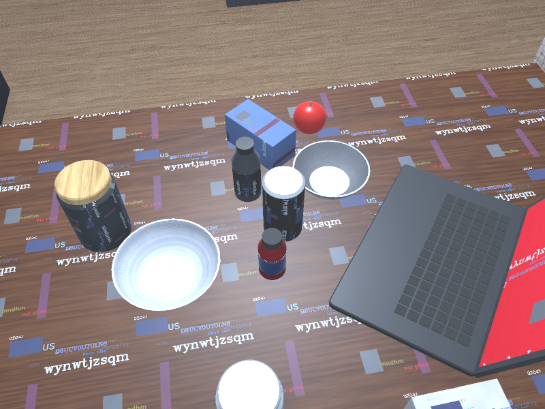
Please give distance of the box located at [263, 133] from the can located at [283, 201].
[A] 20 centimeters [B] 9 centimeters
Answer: A
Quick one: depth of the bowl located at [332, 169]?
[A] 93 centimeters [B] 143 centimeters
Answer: A
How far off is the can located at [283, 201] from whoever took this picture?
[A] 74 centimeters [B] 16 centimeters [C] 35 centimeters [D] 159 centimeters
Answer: A
